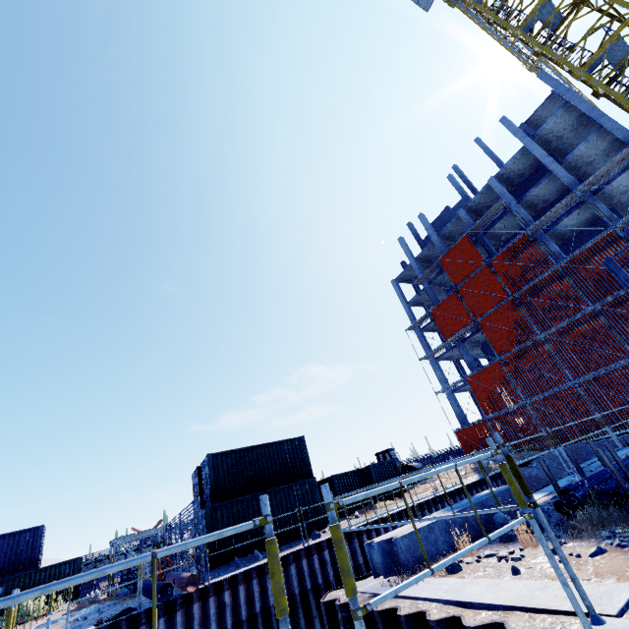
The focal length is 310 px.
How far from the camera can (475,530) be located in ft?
19.2

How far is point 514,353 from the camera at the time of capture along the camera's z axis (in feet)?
92.1

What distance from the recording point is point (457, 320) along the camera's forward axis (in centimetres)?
3189

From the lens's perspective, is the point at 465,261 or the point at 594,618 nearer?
the point at 594,618

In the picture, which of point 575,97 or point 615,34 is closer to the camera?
point 615,34

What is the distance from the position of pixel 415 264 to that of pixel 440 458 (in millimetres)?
22745

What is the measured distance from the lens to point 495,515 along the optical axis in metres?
5.80

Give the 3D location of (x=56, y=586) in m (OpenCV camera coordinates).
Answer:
(-1.09, 1.15, 1.33)

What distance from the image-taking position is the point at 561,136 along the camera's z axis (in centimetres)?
2911

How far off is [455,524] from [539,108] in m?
46.1

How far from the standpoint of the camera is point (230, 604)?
34.9 ft

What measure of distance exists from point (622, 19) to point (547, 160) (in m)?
13.6

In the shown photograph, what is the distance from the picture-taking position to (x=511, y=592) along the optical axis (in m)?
3.28

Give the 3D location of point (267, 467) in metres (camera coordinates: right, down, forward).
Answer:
(-2.76, 9.02, 18.56)

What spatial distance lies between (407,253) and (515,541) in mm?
38424

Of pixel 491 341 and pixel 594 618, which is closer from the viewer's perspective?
pixel 594 618

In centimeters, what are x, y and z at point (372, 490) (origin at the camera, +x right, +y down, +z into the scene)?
(39, 118, 210)

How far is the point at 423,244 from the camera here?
4356cm

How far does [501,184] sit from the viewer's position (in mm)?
32375

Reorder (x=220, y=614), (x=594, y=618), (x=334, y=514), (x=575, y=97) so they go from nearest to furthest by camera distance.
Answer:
(x=334, y=514)
(x=594, y=618)
(x=220, y=614)
(x=575, y=97)

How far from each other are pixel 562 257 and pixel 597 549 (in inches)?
1152

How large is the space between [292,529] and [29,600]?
17343 mm

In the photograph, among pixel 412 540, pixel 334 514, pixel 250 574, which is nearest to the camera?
pixel 334 514
